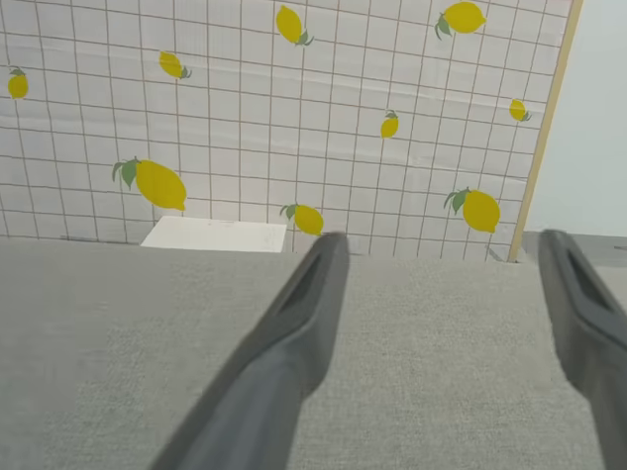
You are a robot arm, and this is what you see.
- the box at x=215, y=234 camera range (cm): 90.3
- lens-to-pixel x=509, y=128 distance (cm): 83.5
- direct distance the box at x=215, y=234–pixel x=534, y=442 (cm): 72.5
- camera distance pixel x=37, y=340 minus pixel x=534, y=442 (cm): 7.7
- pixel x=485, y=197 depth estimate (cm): 89.9
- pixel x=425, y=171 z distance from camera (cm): 88.3
